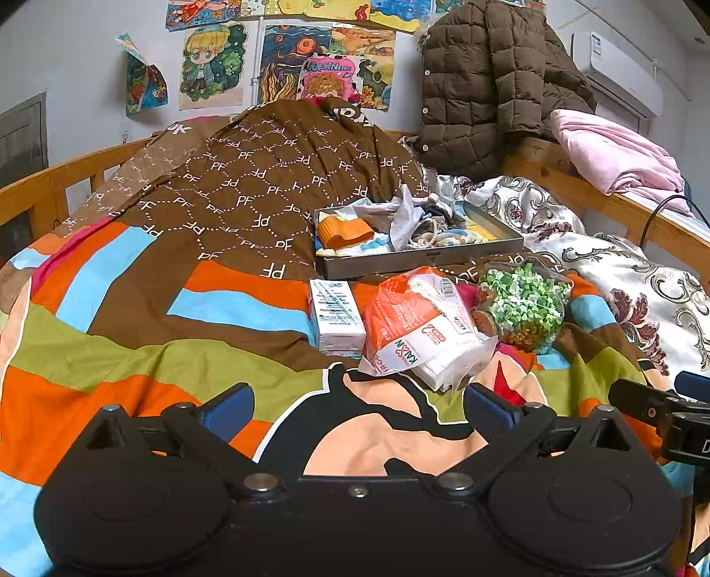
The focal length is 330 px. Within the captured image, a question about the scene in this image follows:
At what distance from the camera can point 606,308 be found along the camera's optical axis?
0.366 metres

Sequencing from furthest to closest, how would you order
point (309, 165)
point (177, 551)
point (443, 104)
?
point (443, 104)
point (309, 165)
point (177, 551)

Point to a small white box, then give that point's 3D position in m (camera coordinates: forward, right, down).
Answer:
[336,316], at (0.379, -0.027, 0.011)

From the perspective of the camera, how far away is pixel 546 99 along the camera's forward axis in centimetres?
76.2

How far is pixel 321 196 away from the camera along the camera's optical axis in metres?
0.723

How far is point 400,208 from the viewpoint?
538mm

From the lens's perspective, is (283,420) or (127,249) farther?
(127,249)

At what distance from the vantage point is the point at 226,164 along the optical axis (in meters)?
0.668

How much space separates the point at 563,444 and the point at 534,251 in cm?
57.0

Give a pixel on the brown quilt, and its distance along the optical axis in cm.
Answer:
(266, 195), 63.9 cm

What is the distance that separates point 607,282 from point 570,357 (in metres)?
0.168

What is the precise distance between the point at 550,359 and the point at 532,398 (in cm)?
9.5

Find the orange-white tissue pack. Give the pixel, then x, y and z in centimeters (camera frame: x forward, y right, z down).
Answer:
(419,328), at (33.4, 6.1, 2.2)

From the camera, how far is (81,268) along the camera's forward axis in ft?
0.901

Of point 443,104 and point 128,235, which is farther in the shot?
point 443,104

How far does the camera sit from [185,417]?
0.083 metres

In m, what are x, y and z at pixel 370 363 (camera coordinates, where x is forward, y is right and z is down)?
(0.335, 0.011, 0.058)

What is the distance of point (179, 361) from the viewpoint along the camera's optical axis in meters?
0.248

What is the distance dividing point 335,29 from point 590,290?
4.239ft

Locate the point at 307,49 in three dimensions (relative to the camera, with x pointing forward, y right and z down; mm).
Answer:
(1003, -204, -1005)
